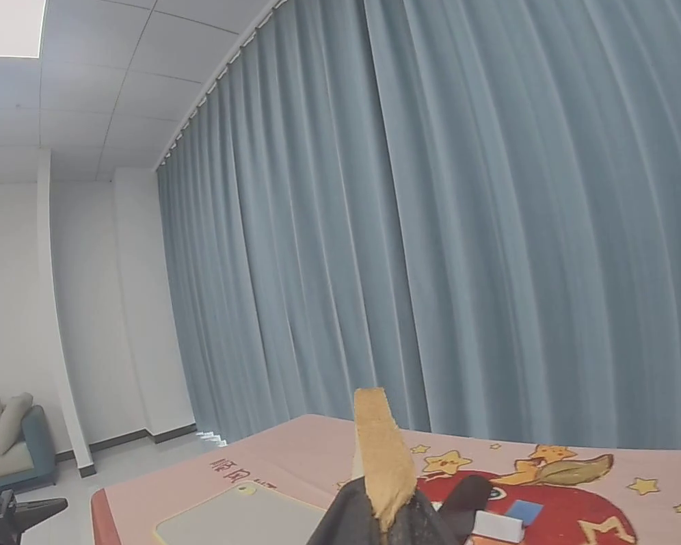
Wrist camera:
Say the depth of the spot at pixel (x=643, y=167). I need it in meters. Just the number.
0.69
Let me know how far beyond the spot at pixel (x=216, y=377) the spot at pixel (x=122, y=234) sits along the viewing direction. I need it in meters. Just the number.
0.68
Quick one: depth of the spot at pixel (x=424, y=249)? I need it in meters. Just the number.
1.21
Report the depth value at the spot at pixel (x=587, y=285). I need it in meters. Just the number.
0.82
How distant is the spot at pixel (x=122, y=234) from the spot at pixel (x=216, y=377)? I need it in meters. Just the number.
1.90
